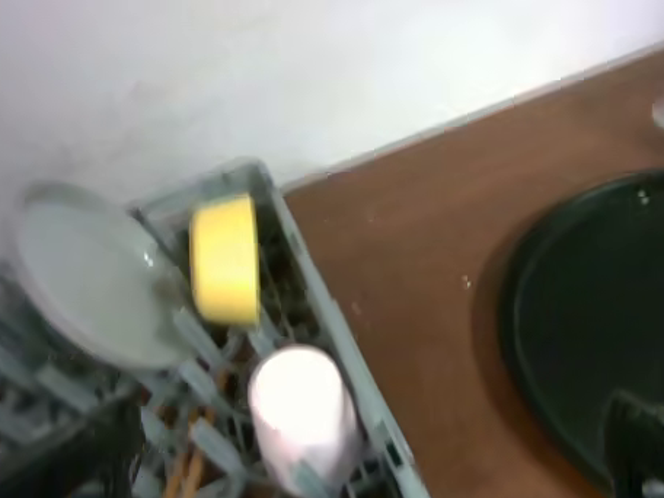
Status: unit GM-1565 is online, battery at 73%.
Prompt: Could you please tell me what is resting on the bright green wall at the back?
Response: The wall is actually white, and nothing is resting on it that I can clearly see.

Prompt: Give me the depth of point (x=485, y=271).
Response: around 44.9 cm

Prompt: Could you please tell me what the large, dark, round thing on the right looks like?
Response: It looks like a black round tray or pan with a raised rim.

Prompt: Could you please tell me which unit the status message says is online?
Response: The unit that is online is GM-1565.

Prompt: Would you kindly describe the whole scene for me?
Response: A grey rack holding a pale plate, a yellow item and a pinkish-white cup-like item stands on a brown surface. To its right is a dark round tray or pan, and a white wall runs along the back.

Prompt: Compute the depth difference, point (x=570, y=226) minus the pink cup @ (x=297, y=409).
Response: around 17.2 cm

